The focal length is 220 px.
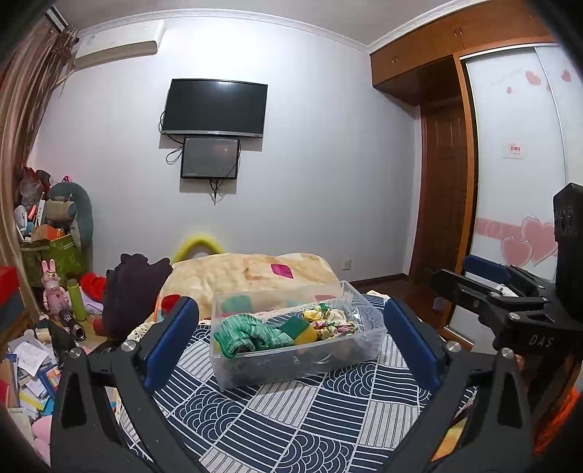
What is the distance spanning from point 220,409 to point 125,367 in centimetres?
24.1

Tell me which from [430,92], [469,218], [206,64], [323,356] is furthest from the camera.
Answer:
[430,92]

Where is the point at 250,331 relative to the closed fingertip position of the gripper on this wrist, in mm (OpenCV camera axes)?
(-49, 81, 120)

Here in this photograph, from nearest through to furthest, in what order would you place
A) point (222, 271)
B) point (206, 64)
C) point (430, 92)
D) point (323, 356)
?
point (323, 356) < point (222, 271) < point (206, 64) < point (430, 92)

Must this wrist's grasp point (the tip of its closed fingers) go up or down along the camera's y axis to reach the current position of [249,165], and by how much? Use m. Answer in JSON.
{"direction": "up", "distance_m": 0.554}

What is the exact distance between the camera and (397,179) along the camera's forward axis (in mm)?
2138

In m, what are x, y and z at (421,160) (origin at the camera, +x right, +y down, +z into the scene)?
(1.497, -0.867, 2.161)

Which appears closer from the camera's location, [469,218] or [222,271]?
[222,271]

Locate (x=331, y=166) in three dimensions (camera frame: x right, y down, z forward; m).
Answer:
(0.335, -0.585, 1.824)

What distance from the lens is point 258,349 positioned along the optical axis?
0.252 meters

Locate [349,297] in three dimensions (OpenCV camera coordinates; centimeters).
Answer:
(11.3, 12.2, 41.8)

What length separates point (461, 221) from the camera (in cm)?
170.8

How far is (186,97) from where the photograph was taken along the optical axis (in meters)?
1.237

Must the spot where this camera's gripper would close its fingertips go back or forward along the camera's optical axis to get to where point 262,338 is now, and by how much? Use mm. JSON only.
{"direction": "forward", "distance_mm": 122}

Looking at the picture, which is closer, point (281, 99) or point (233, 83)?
point (233, 83)

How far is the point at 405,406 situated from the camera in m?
0.204

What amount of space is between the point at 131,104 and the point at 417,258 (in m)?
3.128

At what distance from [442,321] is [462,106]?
2.049m

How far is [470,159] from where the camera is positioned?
1.045m

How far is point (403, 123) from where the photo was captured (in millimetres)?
2048

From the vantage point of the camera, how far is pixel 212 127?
4.464 ft

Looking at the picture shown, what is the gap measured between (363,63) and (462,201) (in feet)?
5.660

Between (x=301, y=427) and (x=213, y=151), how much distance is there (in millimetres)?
1548

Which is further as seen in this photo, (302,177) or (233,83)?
(302,177)

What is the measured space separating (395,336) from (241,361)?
21.0cm

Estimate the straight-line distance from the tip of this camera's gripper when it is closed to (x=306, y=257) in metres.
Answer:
0.943

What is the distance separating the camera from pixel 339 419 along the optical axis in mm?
205
